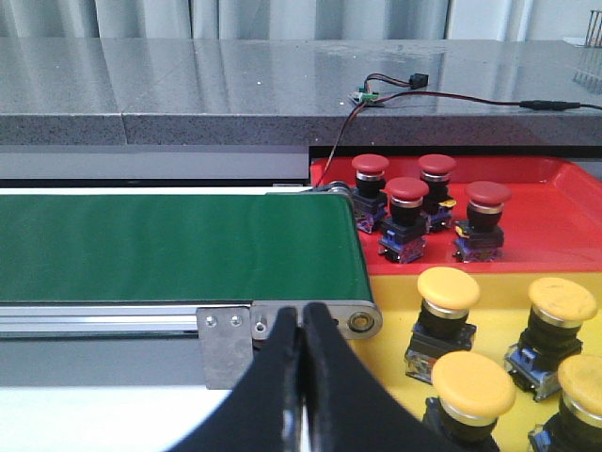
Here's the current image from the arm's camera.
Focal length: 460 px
**Question:** What's the depth of point column 452, row 119 in this frame in centimeters?
**Answer:** 54.7cm.

**Question:** Which is closer: point column 221, row 336, point column 88, row 17?
**Answer:** Point column 221, row 336.

**Question:** Would you say point column 418, row 80 sits under 30cm away from the camera? Yes or no?
**Answer:** No.

**Question:** Range to point column 104, row 29 in centimeters?
**Answer:** 111.2cm.

**Question:** When you look at this picture and think about how far things are from the camera, which would you say is nearer, point column 58, row 352 or point column 520, row 439?
**Answer:** Point column 520, row 439.

